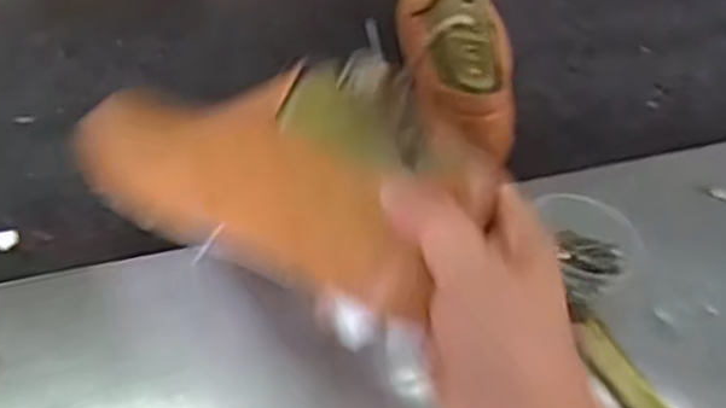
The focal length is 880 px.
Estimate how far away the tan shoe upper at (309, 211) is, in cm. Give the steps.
Endpoints: (128, 90), (486, 225)
Actual size: about 20.1 cm
Size in the image = sqrt((486 - 128)^2 + (225 - 90)^2) = 383 px
Distance = focal length * actual size / size in the image = 880 * 20.1 / 383 = 46.2 cm
